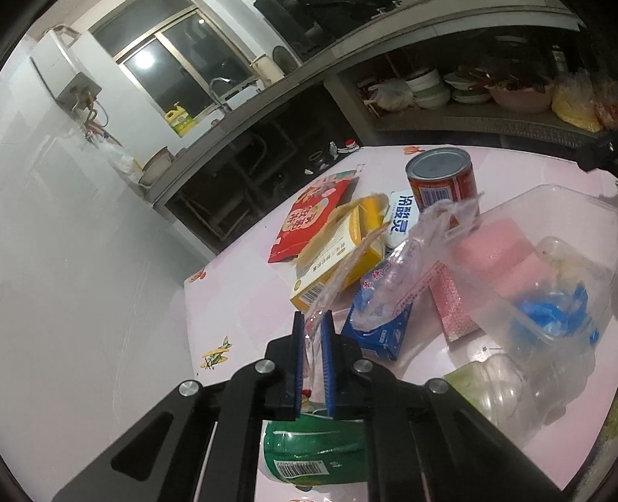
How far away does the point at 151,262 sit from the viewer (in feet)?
1.87

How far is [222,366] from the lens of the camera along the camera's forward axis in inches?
11.72

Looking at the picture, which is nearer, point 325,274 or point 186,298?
point 325,274

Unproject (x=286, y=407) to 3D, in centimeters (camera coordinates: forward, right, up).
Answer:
(6.4, -0.7, -4.9)

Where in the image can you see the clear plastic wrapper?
(391,268)

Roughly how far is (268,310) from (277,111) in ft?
4.12

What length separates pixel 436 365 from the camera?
0.521 ft

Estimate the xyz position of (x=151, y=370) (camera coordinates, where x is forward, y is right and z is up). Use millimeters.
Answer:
(278, -238, -177)

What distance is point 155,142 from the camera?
1237 mm

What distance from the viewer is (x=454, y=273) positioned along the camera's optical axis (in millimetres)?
164

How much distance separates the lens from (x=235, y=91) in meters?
1.40

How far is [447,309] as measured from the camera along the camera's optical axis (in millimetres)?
162

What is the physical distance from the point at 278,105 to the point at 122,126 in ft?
3.41

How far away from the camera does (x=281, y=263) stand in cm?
39.7

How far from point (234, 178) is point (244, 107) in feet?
1.75

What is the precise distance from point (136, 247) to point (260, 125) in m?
1.01

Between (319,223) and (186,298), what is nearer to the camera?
(319,223)
